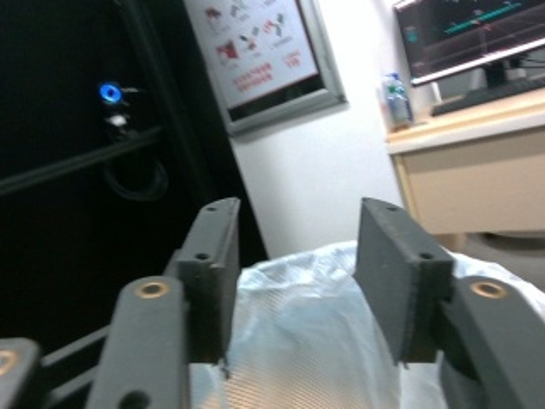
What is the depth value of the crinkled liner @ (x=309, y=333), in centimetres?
about 27.7 cm

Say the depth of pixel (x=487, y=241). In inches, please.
about 72.8 in

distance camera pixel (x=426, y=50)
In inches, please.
about 60.9 in

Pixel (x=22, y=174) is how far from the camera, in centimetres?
about 114.1 cm

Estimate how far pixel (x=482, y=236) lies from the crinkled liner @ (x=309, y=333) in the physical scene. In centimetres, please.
about 194.3 cm

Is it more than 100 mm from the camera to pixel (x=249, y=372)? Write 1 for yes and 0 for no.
1

